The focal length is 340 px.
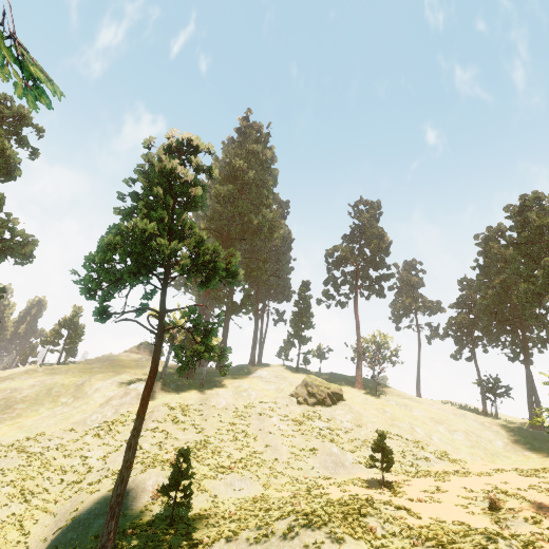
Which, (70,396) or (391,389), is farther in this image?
(391,389)

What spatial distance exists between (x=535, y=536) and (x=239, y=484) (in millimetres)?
16121

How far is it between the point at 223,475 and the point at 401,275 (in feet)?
211

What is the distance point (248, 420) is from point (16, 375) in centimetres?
3992

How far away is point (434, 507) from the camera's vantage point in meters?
18.7

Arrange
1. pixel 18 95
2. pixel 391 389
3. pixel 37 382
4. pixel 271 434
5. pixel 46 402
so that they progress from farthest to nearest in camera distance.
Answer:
pixel 391 389, pixel 37 382, pixel 46 402, pixel 271 434, pixel 18 95

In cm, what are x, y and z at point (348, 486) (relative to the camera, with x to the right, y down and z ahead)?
(526, 1496, 2442)

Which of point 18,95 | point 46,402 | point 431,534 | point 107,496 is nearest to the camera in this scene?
point 18,95

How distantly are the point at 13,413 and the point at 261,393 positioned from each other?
2659 cm

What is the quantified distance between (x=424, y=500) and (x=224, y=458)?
14.5 metres

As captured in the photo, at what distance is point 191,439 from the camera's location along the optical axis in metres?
29.6

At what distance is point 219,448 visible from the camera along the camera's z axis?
93.0ft

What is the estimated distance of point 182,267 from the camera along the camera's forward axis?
1615 cm

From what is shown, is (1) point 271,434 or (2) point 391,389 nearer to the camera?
(1) point 271,434

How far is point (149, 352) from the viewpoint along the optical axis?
71.8m

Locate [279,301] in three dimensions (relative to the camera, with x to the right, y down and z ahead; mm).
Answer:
(964, 5569, 71935)

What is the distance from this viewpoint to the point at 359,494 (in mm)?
21381

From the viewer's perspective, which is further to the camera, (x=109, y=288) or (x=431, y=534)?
(x=109, y=288)

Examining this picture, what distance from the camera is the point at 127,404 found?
3650 cm

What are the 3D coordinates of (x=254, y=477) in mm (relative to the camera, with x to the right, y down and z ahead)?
(-1407, 14411, 24436)

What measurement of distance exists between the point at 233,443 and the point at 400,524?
1768cm

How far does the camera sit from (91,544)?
698 inches

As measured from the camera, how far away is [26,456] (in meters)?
27.4
